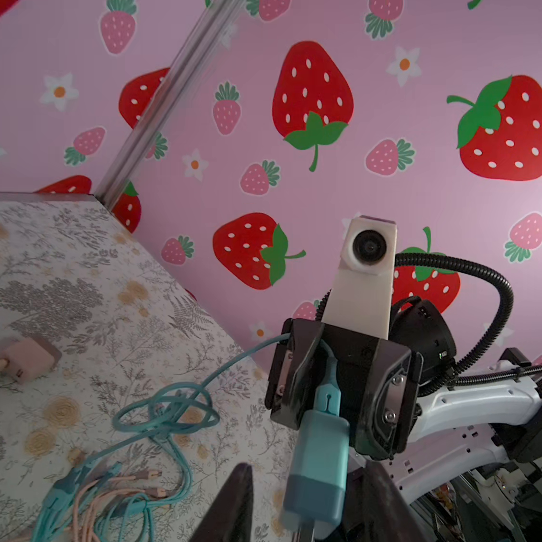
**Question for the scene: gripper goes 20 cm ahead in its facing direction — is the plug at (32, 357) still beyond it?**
Yes.

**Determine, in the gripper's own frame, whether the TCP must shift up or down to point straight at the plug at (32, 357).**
Down.

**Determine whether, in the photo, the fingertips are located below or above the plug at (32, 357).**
Below.

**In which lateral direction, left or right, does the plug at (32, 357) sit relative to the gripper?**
left

